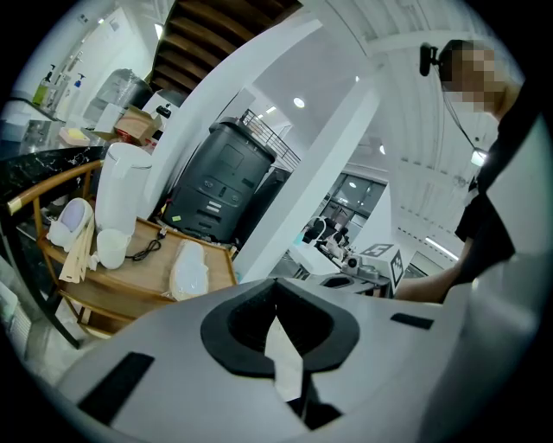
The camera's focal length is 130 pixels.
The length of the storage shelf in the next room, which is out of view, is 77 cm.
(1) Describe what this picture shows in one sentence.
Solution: A fisheye view from a gripper shows a bright indoor space with a wooden cart holding white items and a black cord, large dark bins, white pillars, a staircase overhead, and a person in dark clothing on the right.
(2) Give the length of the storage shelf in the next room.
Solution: The storage shelf in the next room is 77 cm long.
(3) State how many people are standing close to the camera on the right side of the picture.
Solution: There is one person close to the camera on the right side.
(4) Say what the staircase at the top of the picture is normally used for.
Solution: It is normally used for walking up or down between floors.
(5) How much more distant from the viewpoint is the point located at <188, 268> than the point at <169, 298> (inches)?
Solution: 4.1 inches
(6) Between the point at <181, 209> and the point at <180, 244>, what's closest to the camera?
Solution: the point at <180, 244>
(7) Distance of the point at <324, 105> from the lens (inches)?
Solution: 137.7 inches
